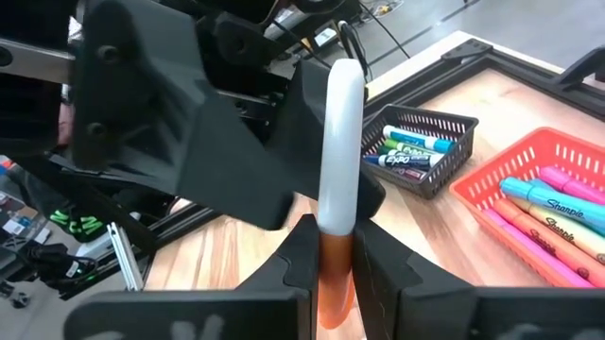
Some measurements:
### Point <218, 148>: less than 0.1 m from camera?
yep

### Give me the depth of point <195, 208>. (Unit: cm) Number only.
65.1

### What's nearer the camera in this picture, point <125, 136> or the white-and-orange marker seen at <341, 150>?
white-and-orange marker seen at <341, 150>

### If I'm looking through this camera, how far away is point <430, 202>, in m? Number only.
0.375

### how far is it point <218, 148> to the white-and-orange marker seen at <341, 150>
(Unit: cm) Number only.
3.3

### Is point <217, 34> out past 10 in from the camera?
nope

